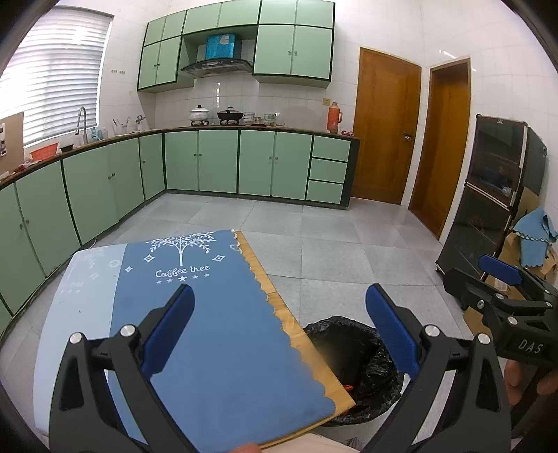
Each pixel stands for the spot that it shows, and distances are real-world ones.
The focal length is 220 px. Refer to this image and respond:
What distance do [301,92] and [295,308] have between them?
7.516 feet

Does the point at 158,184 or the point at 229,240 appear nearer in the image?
the point at 229,240

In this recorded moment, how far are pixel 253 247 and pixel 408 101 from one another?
257.3 centimetres

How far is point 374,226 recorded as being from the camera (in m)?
1.921

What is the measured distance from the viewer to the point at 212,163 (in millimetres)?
2097

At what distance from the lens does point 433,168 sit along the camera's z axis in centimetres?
212.1

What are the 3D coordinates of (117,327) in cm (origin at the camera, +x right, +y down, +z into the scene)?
(-29.5, 17.8, 27.2)

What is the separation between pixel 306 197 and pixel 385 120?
144.8cm

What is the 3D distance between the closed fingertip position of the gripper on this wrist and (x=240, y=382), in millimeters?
223

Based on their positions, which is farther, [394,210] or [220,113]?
[394,210]

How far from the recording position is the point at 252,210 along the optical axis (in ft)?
6.558

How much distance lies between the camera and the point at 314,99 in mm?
2164

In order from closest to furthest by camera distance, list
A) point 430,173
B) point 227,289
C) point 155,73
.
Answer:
point 227,289 < point 155,73 < point 430,173

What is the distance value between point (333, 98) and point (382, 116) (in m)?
0.651

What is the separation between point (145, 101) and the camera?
6.644 feet

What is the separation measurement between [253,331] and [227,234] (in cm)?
33.0

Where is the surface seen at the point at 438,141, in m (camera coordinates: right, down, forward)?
(1.955, -1.079, 1.961)

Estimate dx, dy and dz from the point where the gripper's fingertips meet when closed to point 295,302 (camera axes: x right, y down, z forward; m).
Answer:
(0.078, 0.342, 0.913)

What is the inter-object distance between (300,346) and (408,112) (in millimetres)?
2909

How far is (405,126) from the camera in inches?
85.22

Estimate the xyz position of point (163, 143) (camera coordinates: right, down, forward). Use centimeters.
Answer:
(-131.5, -95.4, 201.5)

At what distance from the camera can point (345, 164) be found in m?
1.975

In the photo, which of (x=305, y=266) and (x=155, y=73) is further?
(x=155, y=73)

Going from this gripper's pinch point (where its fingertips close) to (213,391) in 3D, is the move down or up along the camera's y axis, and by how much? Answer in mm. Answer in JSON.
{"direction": "down", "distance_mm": 191}

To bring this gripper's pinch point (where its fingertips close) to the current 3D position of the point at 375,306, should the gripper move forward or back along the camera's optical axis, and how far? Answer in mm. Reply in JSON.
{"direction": "back", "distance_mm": 35}

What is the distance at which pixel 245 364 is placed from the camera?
0.272m

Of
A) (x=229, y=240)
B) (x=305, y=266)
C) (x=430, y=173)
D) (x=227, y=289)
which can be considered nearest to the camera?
(x=227, y=289)
